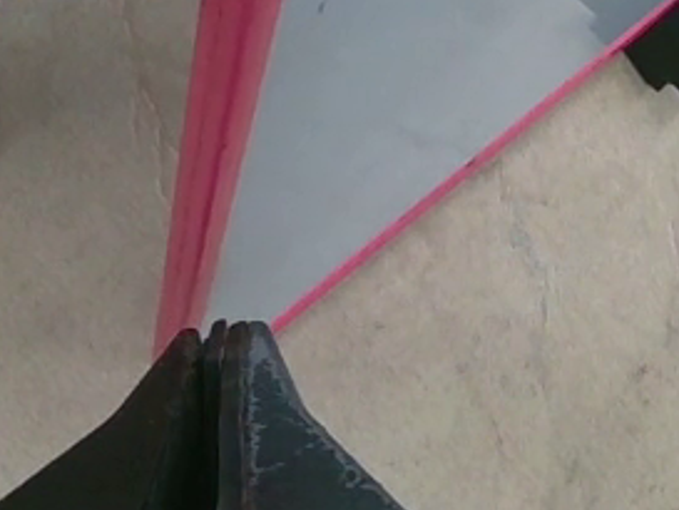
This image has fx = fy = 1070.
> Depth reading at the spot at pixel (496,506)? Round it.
The spot at pixel (496,506) sits about 10 inches away.
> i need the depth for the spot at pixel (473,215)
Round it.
About 10 inches from the camera.
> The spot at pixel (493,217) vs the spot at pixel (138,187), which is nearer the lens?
the spot at pixel (138,187)
